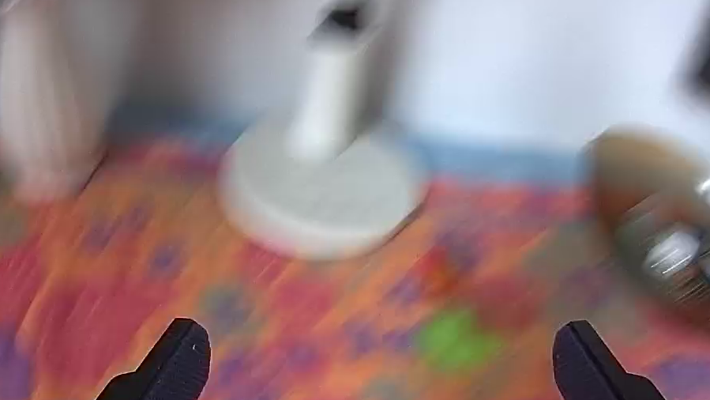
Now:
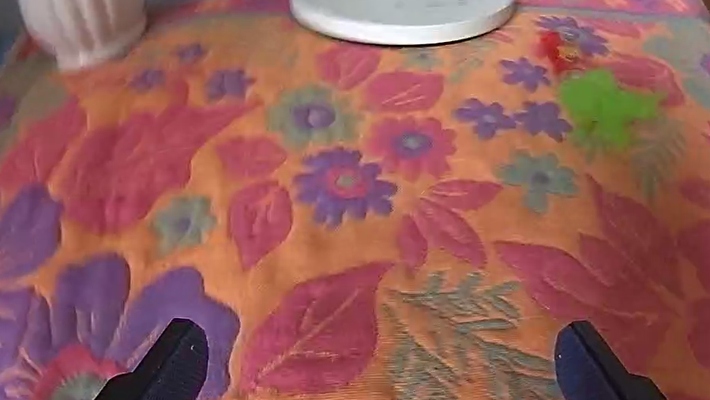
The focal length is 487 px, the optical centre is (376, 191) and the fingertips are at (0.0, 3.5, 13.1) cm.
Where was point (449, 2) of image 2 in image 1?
[358, 205]
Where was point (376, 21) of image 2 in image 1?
[295, 214]
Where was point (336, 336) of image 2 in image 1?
out of view
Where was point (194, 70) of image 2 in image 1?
[141, 237]
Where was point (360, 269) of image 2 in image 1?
out of view
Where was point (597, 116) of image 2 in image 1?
[449, 344]
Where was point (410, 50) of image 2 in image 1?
[313, 259]
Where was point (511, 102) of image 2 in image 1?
[383, 323]
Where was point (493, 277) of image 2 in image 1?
out of view
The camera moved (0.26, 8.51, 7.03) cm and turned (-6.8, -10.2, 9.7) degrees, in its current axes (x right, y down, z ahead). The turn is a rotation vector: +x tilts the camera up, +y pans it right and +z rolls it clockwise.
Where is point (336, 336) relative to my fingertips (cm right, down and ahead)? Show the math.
In image 1: out of view, so can't triangulate
Estimated depth: about 14.5 cm
Right of the camera = (x - centre x) * depth / focal length = (336 - 376) * 14.5 / 487 = -1.2 cm
Down from the camera = (y - centre y) * depth / focal length = (336 - 191) * 14.5 / 487 = 4.3 cm
Offset = (right, down, depth) - fingertips = (-1.2, 4.3, 14.5) - (0.0, 3.5, 13.1) = (-1.2, 0.8, 1.4) cm
Between the fingers? maybe
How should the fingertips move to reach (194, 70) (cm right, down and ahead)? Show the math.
In image 1: (141, 237)
Lens distortion: too large to triangulate
Estimated depth: about 25.5 cm
Right of the camera: about -10.2 cm
Down from the camera: about -6.8 cm
Offset = (right, down, depth) - fingertips = (-10.2, -6.8, 25.5) - (0.0, 3.5, 13.1) = (-10.2, -10.3, 12.4) cm
Between the fingers? no
